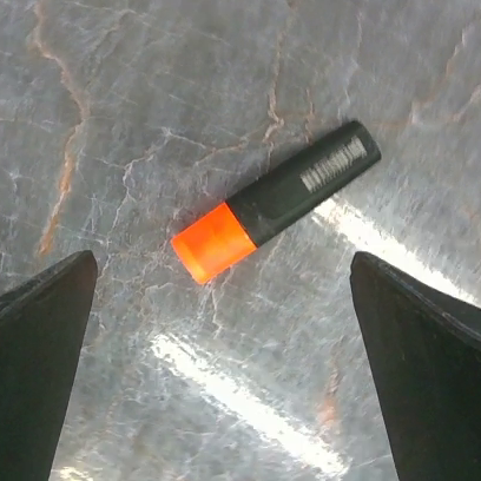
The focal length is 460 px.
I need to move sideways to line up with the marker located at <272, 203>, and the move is 2.3 cm to the right.
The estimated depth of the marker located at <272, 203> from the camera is 21.2 cm.
